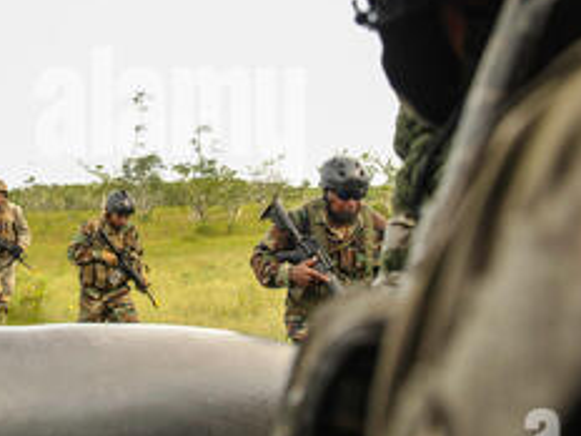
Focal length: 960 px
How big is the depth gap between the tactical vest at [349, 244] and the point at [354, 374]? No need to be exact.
344cm
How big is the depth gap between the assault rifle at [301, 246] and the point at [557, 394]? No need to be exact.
352cm
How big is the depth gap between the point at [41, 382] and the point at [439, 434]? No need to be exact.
123cm
